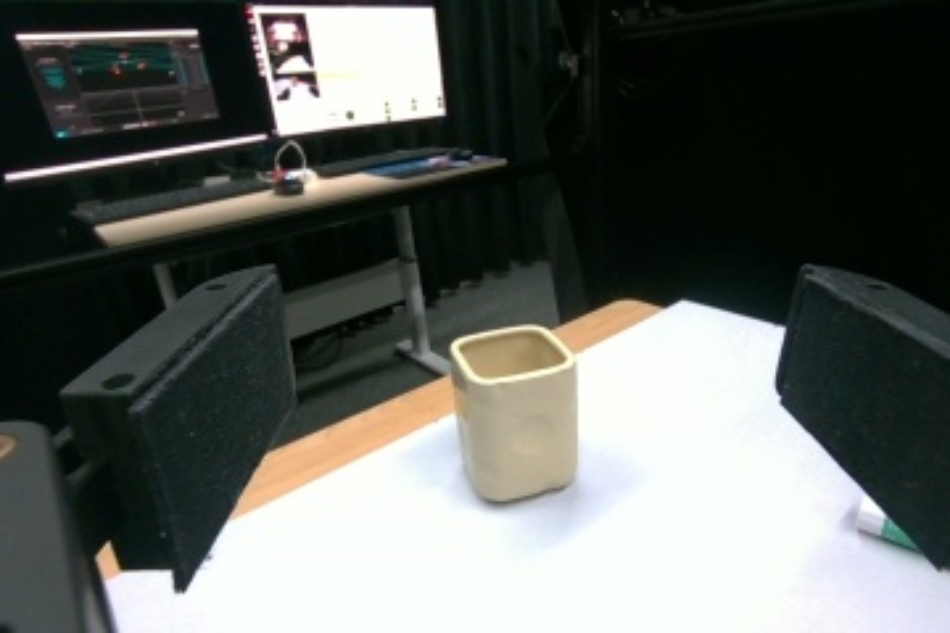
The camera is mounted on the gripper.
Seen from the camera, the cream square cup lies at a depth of 38.6 cm.
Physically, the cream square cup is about 12.9 cm in length.
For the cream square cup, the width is 8.8 cm.
